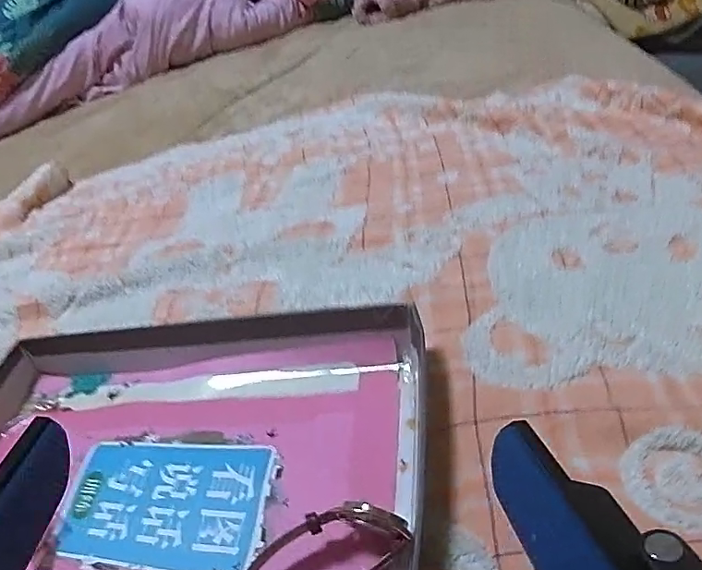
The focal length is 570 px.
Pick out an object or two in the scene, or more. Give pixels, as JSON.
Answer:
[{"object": "bed", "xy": [195, 101]}]

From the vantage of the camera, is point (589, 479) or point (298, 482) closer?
point (589, 479)

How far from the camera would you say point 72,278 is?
519mm

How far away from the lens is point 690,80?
1.207 metres

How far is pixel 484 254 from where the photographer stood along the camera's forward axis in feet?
1.360

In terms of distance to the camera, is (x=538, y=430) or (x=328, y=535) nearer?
(x=328, y=535)

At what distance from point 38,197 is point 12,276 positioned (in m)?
0.218

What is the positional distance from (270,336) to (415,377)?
97mm

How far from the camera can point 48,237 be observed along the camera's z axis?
0.620 metres

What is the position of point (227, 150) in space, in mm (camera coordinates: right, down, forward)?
(-157, -174, 705)

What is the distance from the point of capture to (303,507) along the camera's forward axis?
0.270 meters

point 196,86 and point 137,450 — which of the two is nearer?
point 137,450

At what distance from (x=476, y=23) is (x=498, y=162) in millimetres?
657

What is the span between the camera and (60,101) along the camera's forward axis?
1.339m

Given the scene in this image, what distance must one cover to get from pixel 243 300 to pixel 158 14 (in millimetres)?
1179

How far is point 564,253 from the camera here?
0.394 m

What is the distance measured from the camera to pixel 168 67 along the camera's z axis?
1.348 m

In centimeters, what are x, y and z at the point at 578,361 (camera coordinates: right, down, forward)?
(13.2, 4.4, 30.7)
